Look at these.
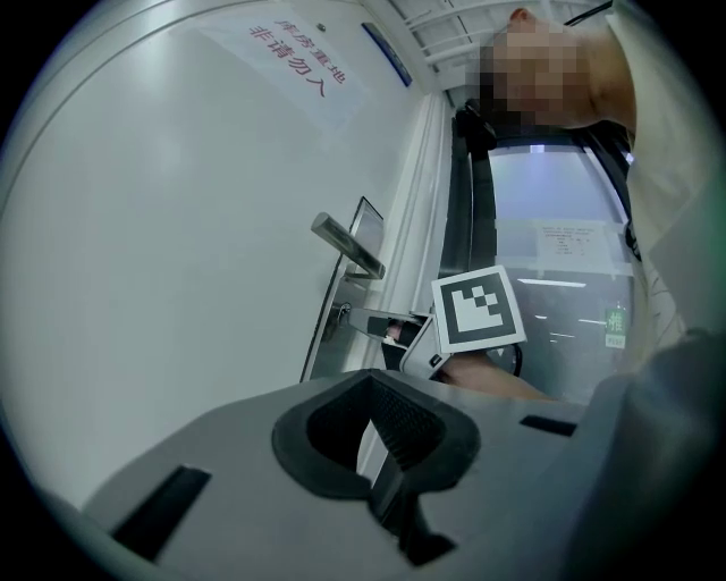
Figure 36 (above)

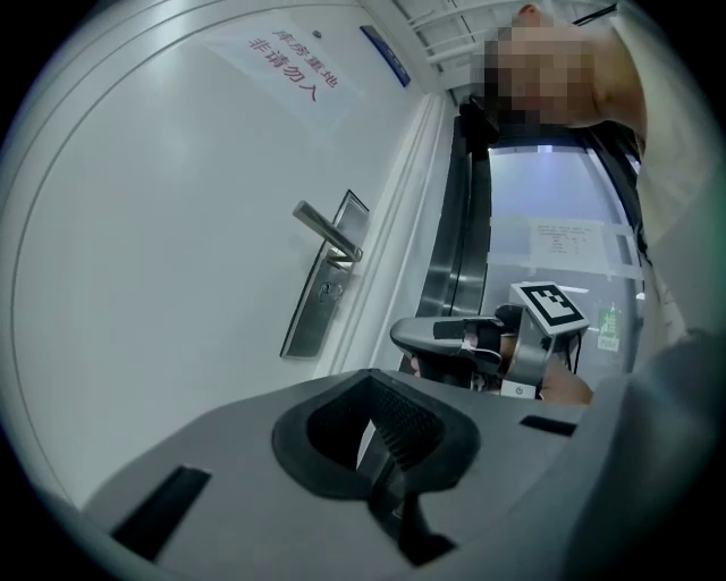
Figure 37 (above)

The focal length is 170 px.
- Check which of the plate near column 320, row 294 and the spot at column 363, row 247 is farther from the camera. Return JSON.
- {"answer": "spot at column 363, row 247"}
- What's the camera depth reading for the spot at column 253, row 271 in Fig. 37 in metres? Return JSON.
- {"answer_m": 0.219}
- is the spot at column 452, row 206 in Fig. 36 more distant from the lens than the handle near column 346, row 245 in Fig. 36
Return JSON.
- {"answer": true}
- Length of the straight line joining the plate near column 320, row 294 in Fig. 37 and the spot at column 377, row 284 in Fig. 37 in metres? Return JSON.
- {"answer_m": 0.128}
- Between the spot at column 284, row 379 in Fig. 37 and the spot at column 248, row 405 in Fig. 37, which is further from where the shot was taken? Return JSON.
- {"answer": "spot at column 284, row 379 in Fig. 37"}
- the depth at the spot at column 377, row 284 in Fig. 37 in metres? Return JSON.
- {"answer_m": 0.364}
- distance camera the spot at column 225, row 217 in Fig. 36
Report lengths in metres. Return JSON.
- {"answer_m": 0.141}
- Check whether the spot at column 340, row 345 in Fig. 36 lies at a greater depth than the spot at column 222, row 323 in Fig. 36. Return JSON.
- {"answer": true}
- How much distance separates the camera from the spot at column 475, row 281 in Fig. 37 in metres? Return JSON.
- {"answer_m": 0.587}
